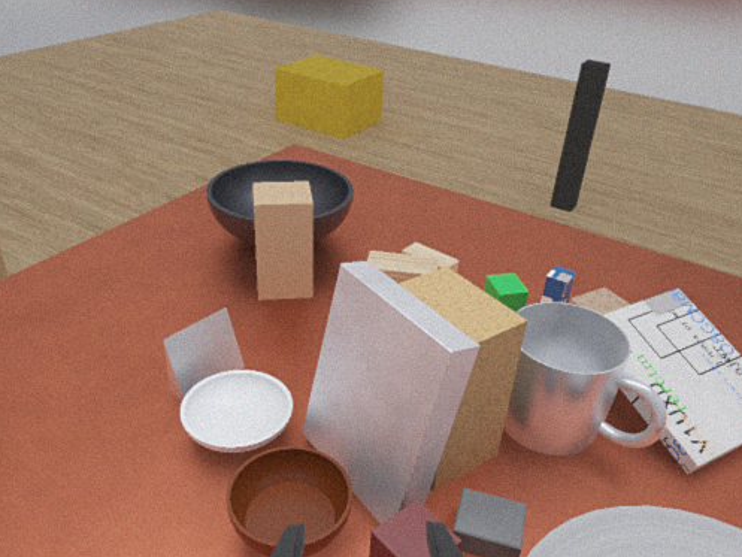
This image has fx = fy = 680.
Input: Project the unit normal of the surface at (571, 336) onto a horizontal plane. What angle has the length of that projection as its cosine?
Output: 1°.
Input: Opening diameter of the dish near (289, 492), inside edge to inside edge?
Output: 2.9 inches.
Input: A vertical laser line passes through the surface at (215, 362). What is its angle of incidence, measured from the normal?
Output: 70°.
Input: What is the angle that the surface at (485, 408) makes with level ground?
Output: 90°.
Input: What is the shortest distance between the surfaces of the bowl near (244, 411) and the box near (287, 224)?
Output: 5.0 inches.
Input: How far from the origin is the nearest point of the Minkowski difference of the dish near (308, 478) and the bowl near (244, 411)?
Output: 0.7 inches.
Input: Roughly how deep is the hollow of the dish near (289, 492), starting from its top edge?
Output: 0.9 inches.
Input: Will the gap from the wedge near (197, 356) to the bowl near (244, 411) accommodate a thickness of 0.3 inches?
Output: Yes.
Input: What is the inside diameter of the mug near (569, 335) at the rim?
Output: 3.2 inches.
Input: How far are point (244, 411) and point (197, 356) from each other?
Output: 2.3 inches.
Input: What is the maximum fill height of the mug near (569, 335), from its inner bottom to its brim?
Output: 3.1 inches.
